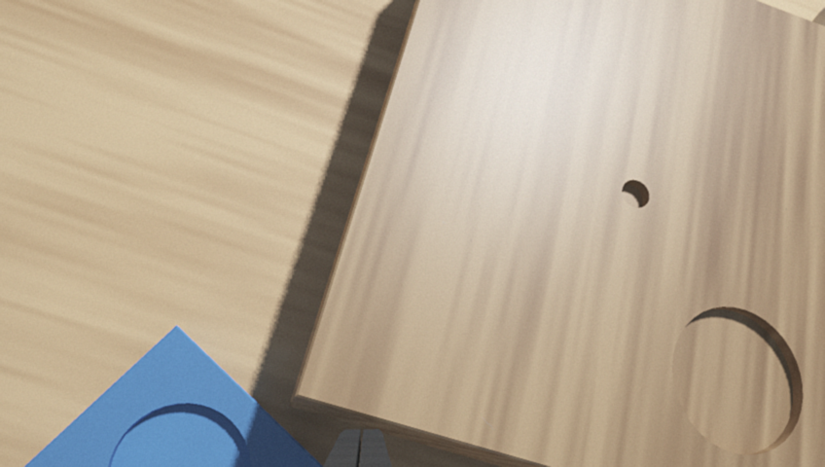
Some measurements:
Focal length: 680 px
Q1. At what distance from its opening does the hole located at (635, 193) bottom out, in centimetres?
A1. 0.3

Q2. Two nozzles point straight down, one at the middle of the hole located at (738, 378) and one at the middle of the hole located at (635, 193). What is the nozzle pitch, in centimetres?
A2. 5.1

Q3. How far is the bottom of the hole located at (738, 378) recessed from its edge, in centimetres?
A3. 0.3

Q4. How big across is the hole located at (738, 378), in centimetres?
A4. 3.5

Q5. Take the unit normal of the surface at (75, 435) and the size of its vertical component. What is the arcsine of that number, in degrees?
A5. 90

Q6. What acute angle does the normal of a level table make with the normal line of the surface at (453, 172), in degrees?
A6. 0

